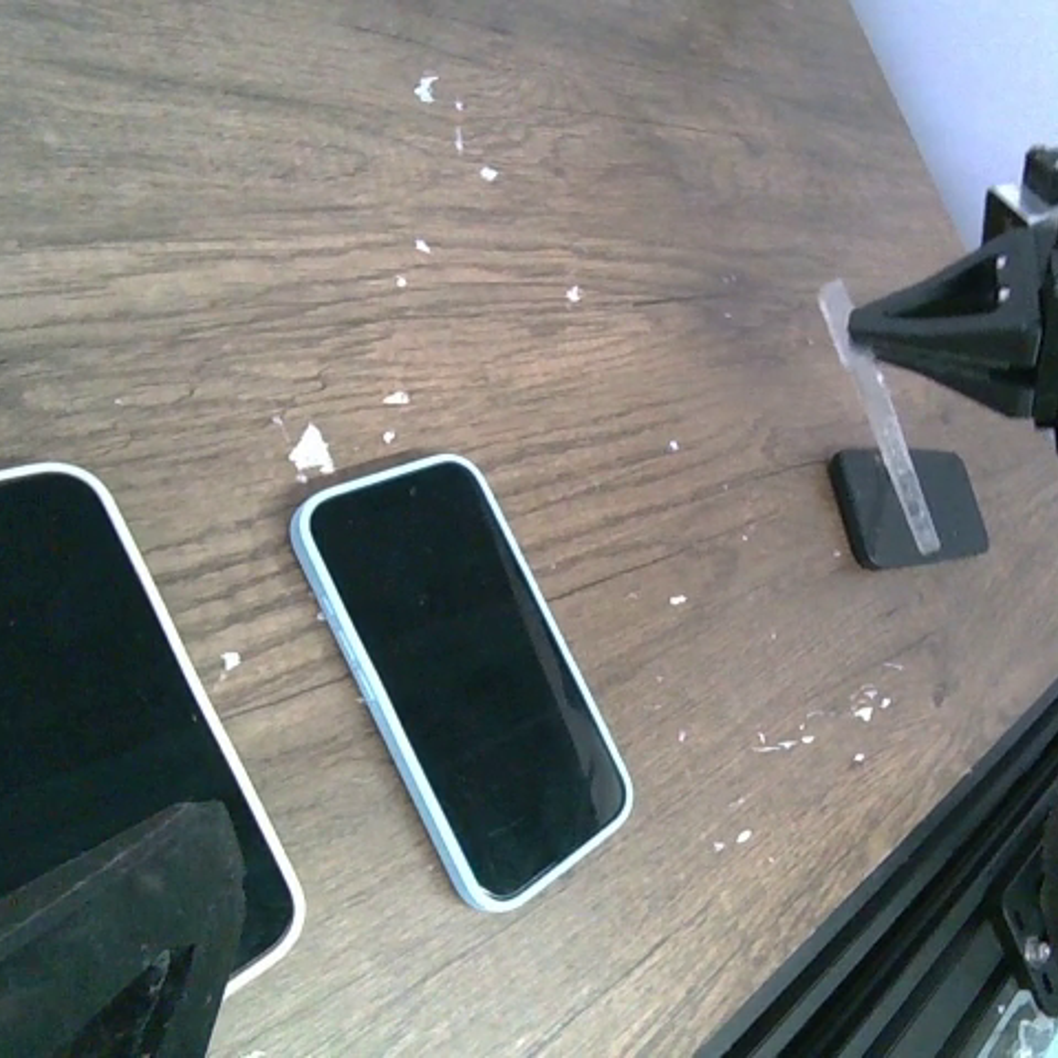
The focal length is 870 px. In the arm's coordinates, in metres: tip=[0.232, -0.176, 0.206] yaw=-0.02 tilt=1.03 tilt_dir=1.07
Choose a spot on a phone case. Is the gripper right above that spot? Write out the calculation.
Phone case: at (305, 549)
Spot straight below the gripper: (204, 900)
Gap right in the image ~ 0.009 m
Gap up in the image ~ 0.105 m
Image right, in the arm's axes = (cos(yaw), sin(yaw)) = (cos(-0.02), sin(-0.02)) = (1.000, -0.020)
Image up, in the arm's axes = (-sin(yaw), cos(yaw)) = (0.020, 1.000)
Move = gap right * image right + gap up * image up = 0.009 * (1.000, -0.020) + 0.105 * (0.020, 1.000) = (0.011, 0.105) m
Goal = tip + move = (0.232, -0.176) + (0.011, 0.105) = (0.243, -0.071) m
Length of the move = sqrt(0.011**2 + 0.105**2) = 0.106 m
Lined up (within 0.02 m)? 0.106 >= 0.02, so no
